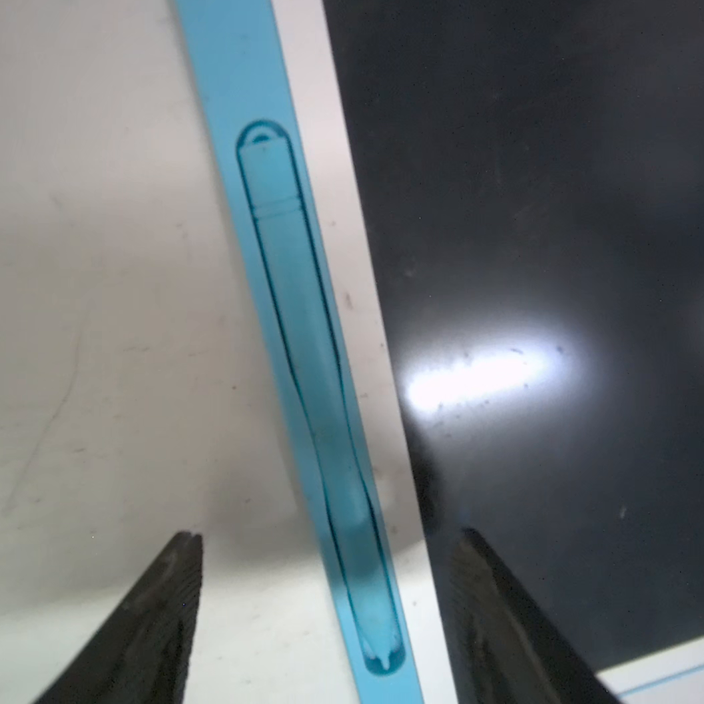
- Suppose I flip the picture like a mirror. Where does the blue stylus at (267,164) land relative to the tablet at (627,119): left or right?
- Right
- With image x growing to the right, if the target is the tablet at (627,119) and the gripper is at the blue stylus at (267,164), is the error (target x minus gripper x) positive or negative?
- Positive
